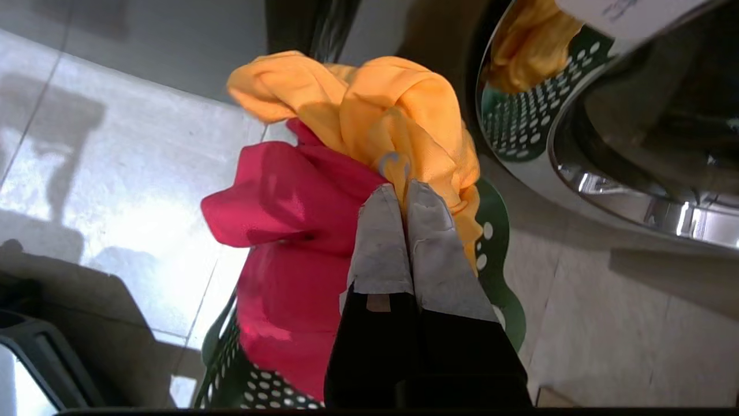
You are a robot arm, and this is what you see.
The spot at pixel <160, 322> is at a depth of 24.5 inches.
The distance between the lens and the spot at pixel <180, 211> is 25.2 inches.
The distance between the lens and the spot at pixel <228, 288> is 25.7 inches.
